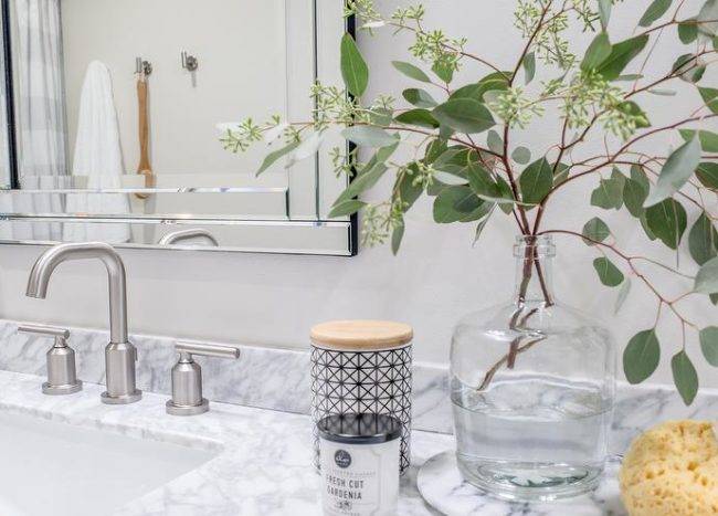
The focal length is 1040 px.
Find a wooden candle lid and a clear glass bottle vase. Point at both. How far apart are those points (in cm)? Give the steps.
Wooden candle lid: pixel (361, 335), depth ≈ 107.6 cm
Clear glass bottle vase: pixel (532, 390), depth ≈ 100.9 cm
Difference across the image ≈ 17.4 cm
Depth difference = 107.6 − 100.9 = 6.7 cm
Total distance = √(difference across the image² + depth difference²) = √(17.4² + 6.7²) = 18.6 cm
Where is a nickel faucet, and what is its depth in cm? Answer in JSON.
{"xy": [117, 313], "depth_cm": 134.4}
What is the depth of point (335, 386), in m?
1.077
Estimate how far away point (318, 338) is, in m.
1.082
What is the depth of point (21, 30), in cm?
152.1
